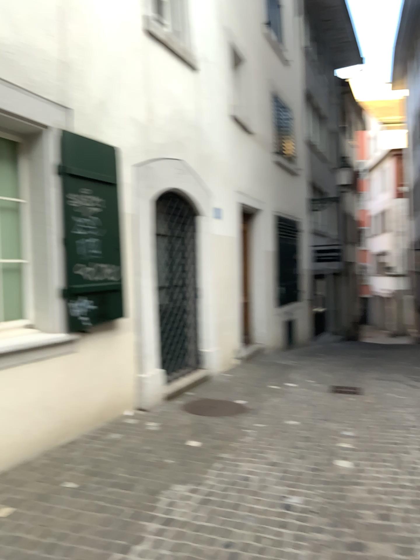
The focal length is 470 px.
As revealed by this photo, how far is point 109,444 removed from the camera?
12.4 feet

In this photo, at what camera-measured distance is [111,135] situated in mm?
4504

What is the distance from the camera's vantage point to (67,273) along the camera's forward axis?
12.9ft

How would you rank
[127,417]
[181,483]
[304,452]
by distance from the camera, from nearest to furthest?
[181,483] → [304,452] → [127,417]

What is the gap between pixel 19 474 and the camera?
3.23 meters

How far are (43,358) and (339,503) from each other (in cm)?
237

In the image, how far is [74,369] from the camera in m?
4.02

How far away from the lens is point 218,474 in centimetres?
320

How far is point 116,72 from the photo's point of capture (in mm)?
4582

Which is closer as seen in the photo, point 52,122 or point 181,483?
point 181,483

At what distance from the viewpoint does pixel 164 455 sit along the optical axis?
357 centimetres

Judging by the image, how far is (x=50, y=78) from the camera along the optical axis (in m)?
3.78

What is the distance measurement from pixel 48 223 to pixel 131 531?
2416mm

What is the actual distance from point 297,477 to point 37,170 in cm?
306

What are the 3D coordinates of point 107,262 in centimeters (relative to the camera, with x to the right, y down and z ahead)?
(-96, -11, 440)

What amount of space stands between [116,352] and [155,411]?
2.45 feet

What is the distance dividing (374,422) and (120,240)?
3.01 metres

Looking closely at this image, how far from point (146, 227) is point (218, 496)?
9.55 feet

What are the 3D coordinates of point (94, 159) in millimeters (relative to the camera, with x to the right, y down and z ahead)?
(-1026, -1018, 4172)

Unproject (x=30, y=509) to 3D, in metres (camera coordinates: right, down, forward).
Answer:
(-1.04, 1.37, 2.72)

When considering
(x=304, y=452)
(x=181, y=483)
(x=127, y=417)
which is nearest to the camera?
(x=181, y=483)
